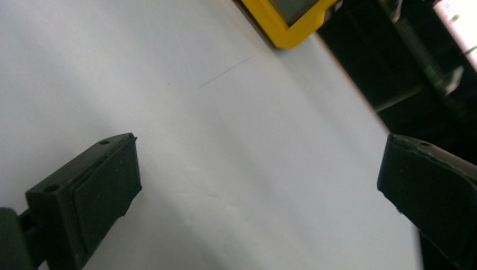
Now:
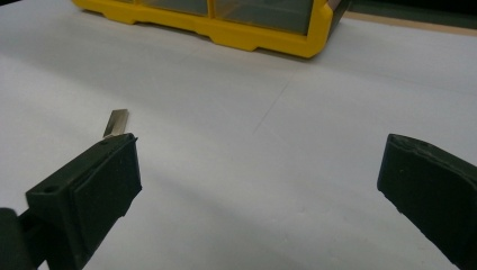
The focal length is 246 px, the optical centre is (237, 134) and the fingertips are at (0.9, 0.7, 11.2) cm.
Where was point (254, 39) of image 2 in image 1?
out of view
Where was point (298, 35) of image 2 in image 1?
[283, 20]
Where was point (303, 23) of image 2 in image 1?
[292, 12]
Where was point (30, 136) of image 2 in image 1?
out of view
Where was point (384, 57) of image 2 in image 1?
[322, 89]
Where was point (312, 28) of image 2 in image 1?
[299, 24]
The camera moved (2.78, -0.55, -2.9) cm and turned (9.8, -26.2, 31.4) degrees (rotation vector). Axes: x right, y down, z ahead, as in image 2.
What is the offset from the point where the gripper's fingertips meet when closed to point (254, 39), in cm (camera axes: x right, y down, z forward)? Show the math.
Match in image 1: out of view, so can't triangulate
Depth: about 26.8 cm
Right of the camera = (x - centre x) * depth / focal length = (254 - 237) * 26.8 / 246 = 1.9 cm
Down from the camera = (y - centre y) * depth / focal length = (39 - 134) * 26.8 / 246 = -10.3 cm
Offset = (right, down, depth) - fingertips = (1.9, -10.3, 26.8) - (0.9, 0.7, 11.2) = (1.0, -11.0, 15.6) cm
If I closed now, would that point be between the fingertips? no
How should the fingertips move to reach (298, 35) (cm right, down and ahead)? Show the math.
Match in image 1: (283, 20)
Lens distortion: small
With the camera's turn undone = (283, 20) rotated by (-9.8, 26.2, -31.4) degrees = (338, 16)
Shift in x = 338 - 298 = 40 px
Pixels from centre = 338 - 237 = 101 px
Depth = (focal length * move right - pixels from centre * move ahead) / shift = (246 * 2.78 - 101 * (-2.9)) / 40 = (683.88 - (-292.9)) / 40 = 976.78 / 40 = 24.4 cm
Right of the camera = (x - centre x) * depth / focal length = (298 - 237) * 24.4 / 246 = 6.1 cm
Down from the camera = (y - centre y) * depth / focal length = (35 - 134) * 24.4 / 246 = -9.8 cm
Offset = (right, down, depth) - fingertips = (6.1, -9.8, 24.4) - (0.9, 0.7, 11.2) = (5.2, -10.5, 13.2) cm
If I closed now, would that point be between the fingertips? no
